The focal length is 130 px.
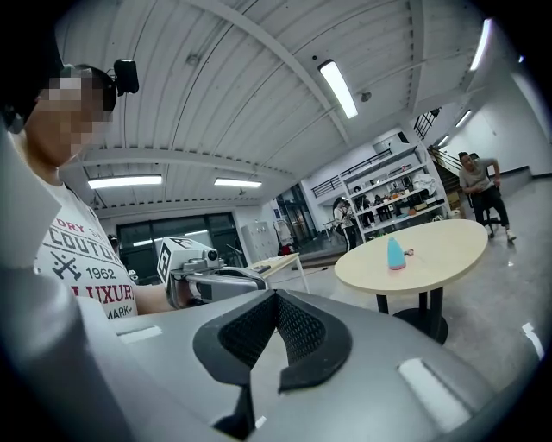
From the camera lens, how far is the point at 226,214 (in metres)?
4.20

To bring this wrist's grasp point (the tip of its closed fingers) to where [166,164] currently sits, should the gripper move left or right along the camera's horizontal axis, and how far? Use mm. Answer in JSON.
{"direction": "left", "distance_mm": 1790}

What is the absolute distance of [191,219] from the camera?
3376 mm

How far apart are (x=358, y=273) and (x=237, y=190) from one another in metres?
3.59

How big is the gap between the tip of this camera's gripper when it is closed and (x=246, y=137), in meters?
2.35

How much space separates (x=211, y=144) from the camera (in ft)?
5.72

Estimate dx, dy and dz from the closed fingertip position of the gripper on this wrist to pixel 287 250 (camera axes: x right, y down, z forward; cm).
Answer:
(41.6, 104.4, 468.2)

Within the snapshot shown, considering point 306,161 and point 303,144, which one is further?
point 306,161

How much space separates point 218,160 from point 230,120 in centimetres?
77.9

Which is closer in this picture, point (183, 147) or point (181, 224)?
point (183, 147)

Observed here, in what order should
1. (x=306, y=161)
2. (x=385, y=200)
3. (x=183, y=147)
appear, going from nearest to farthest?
(x=183, y=147) < (x=385, y=200) < (x=306, y=161)

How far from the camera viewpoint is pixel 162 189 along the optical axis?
2136mm

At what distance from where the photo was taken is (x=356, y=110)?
1.43m

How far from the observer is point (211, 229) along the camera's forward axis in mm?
3709

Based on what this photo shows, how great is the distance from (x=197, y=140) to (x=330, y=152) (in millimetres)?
3069

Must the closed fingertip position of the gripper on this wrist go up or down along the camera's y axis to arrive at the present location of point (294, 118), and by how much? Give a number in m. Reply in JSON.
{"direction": "up", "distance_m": 1.745}

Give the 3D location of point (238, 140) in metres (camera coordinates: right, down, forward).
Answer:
(-0.633, -1.347, 1.892)

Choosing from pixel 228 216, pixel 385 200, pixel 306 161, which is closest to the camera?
pixel 385 200

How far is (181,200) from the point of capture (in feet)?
9.46

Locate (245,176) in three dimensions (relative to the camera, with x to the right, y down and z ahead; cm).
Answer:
(-77.7, -111.8, 306.2)

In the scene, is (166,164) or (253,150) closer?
(166,164)

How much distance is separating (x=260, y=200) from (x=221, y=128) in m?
3.30

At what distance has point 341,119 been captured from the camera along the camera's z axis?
6.439ft

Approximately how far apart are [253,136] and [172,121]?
48.98 inches

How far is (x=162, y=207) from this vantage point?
253.9cm

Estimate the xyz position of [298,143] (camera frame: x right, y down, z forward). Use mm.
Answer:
(470, -1658, 2492)

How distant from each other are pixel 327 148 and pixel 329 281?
3.15 metres
